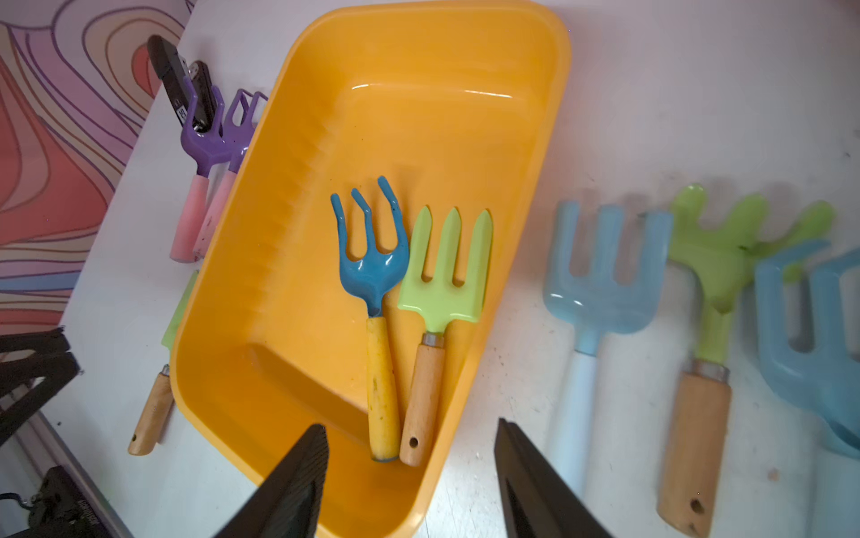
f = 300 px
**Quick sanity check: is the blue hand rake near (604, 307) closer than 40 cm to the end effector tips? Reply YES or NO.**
YES.

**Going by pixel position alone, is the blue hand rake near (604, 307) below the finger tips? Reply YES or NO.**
NO.

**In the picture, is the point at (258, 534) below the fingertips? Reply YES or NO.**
YES.

